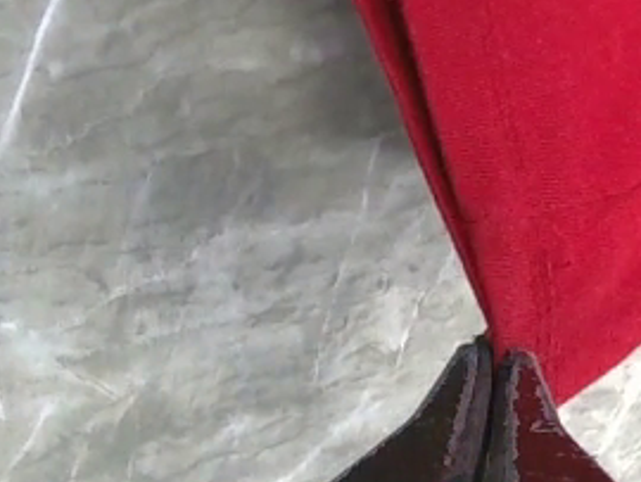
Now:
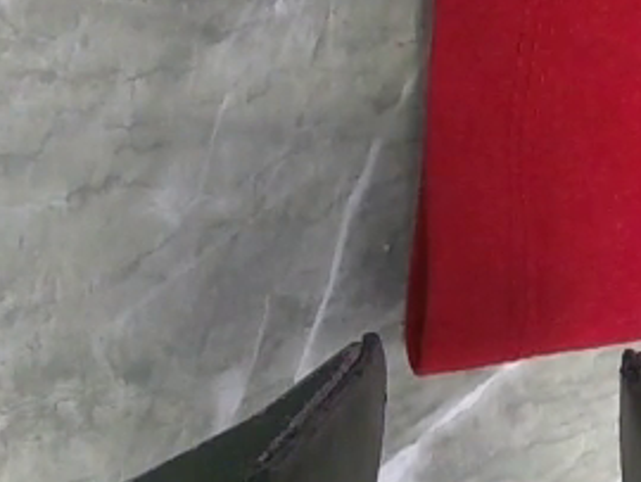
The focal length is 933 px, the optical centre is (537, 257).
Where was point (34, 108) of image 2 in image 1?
out of view
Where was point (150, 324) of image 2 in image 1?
out of view
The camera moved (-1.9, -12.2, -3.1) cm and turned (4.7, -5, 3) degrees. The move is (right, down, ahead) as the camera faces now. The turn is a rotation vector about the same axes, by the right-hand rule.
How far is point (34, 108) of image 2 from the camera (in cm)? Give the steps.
Match in image 1: out of view, so can't triangulate
Estimated depth ≈ 14.0 cm
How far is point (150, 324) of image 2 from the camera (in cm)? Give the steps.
Match in image 1: out of view, so can't triangulate
Estimated depth ≈ 16.0 cm
